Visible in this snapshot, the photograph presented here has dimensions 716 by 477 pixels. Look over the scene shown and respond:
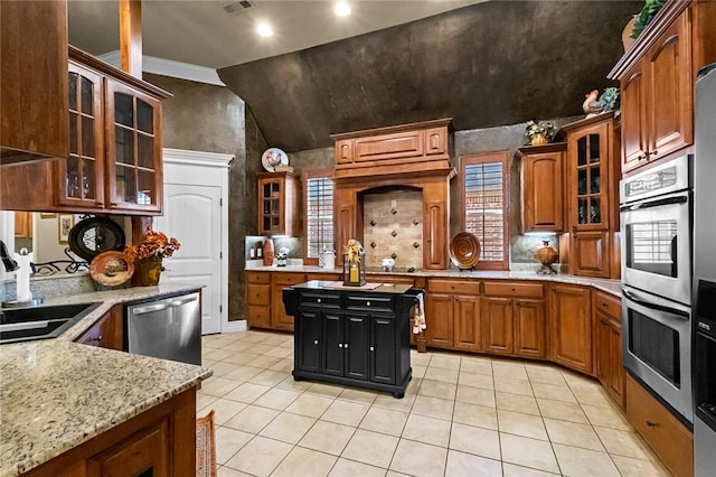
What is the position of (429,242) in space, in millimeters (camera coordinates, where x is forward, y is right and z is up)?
(4254, 914, -50)

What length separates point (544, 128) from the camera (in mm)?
3963

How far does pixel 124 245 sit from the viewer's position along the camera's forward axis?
3.19 m

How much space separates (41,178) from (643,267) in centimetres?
414

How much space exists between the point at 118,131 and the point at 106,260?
1.13m

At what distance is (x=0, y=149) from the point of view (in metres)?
0.92

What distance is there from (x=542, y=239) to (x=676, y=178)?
8.35 ft

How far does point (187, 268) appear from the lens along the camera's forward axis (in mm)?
4566

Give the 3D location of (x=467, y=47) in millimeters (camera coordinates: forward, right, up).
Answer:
(3762, 1241, 2170)

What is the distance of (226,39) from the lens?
3902 mm

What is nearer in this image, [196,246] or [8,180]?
[8,180]

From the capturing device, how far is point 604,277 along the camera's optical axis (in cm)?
330

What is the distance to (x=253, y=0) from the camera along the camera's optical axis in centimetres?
326

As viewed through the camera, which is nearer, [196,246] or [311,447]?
[311,447]

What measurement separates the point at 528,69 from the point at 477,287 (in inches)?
101

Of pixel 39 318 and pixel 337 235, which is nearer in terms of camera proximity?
pixel 39 318

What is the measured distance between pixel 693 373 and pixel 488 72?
11.5 ft

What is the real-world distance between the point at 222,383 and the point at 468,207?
3558 mm

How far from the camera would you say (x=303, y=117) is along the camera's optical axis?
4984 mm

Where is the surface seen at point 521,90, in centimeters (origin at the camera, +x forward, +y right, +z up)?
(397, 197, 178)

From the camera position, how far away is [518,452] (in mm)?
2104

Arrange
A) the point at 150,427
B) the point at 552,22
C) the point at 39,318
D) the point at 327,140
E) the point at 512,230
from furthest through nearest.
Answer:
the point at 327,140, the point at 512,230, the point at 552,22, the point at 39,318, the point at 150,427

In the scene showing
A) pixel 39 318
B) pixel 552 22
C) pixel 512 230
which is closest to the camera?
pixel 39 318
